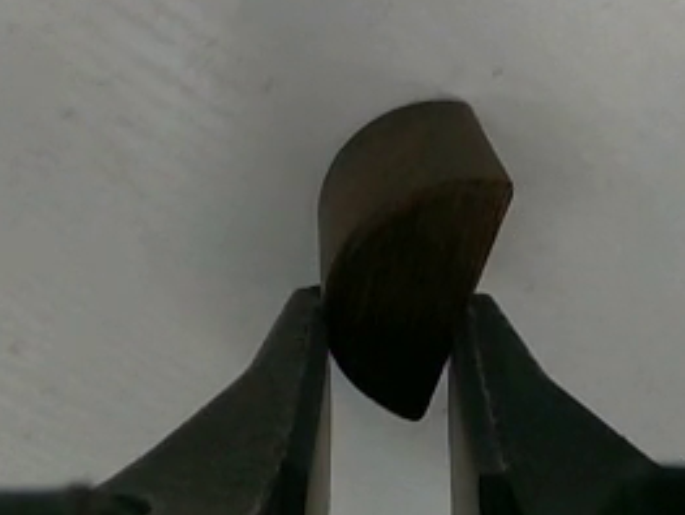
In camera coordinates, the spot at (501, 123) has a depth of 5.7 inches.
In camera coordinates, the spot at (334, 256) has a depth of 5.1 inches.
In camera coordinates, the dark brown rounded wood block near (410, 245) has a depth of 4.9 inches.
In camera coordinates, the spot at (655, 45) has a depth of 5.5 inches.
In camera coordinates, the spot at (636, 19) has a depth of 5.4 inches.
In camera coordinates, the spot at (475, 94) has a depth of 5.7 inches.
